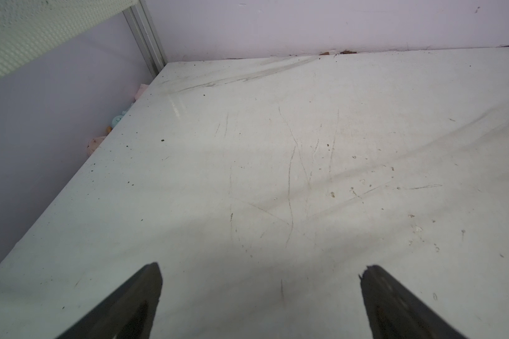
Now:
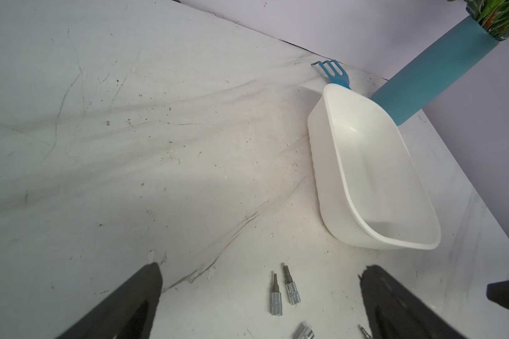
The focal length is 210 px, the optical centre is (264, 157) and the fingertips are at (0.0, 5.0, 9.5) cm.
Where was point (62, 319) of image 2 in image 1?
out of view
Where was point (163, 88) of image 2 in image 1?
[375, 144]
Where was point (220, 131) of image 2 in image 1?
[478, 193]
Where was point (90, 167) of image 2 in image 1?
[330, 253]
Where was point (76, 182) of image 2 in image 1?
[322, 274]
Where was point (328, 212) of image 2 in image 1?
out of view
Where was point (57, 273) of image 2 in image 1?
out of view
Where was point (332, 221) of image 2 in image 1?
out of view
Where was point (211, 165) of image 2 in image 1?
[494, 255]
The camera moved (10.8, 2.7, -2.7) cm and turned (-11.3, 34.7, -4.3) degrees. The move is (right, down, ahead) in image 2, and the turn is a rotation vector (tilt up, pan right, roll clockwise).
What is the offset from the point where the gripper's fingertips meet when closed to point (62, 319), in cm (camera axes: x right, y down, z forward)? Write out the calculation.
Match in image 1: out of view, so can't triangulate
Depth ≈ 14.7 cm
Right of the camera ≈ -14.2 cm
Down from the camera ≈ 10.7 cm
Offset = (right, down, depth) − fingertips = (-14.2, 10.7, 14.7) − (0.0, 5.0, 9.5) = (-14.2, 5.7, 5.2) cm
Would the fingertips close on that exact spot? no
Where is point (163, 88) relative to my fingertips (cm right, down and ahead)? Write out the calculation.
Match in image 1: (375, 144)
Lens distortion: small
Without the rotation = (375, 144) rotated by (11.3, -34.7, 4.3) degrees = (242, 107)
Shift in x = 242 − 163 = 79 px
Pixels from centre = 242 − 264 = -22 px
Depth = (focal length × move right − pixels from centre × move ahead) ÷ shift = (210 × 10.8 − (-22) × (-2.7)) ÷ 79 = (2268 − 59.4) ÷ 79 = 2208.6 ÷ 79 = 28.0 cm
Right of the camera ≈ -13.4 cm
Down from the camera ≈ -8.6 cm
Offset = (right, down, depth) − fingertips = (-13.4, -8.6, 28.0) − (0.0, 5.0, 9.5) = (-13.4, -13.6, 18.5) cm
Would the fingertips close on that exact spot? no
